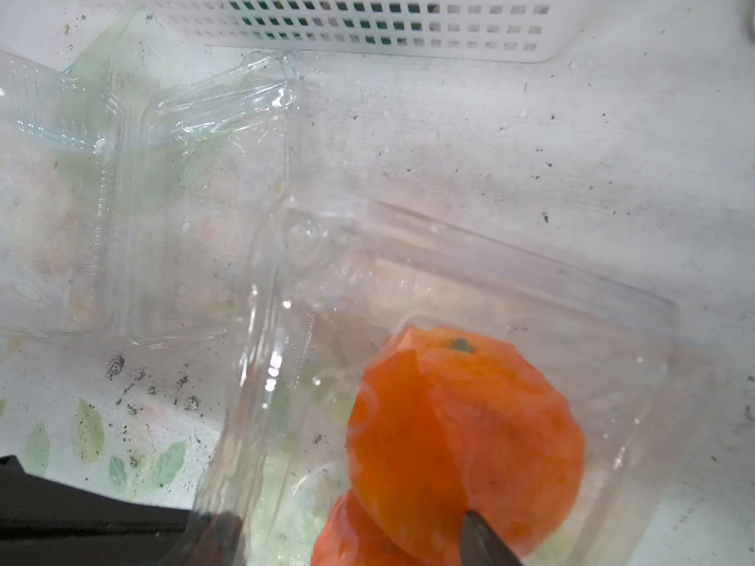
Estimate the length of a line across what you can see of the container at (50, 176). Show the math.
Real size ≈ 22.3 cm
Opposite edges: (27, 336), (66, 74)
Size in pixels = √((66 − 27)² + (336 − 74)²) = 265 px
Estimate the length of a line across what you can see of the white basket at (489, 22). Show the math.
Real size ≈ 28.1 cm
Opposite edges: (170, 24), (580, 24)
Size in pixels = 580 − 170 = 410 px
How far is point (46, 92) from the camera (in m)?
0.332
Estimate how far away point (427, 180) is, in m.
0.229
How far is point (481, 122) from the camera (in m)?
0.227
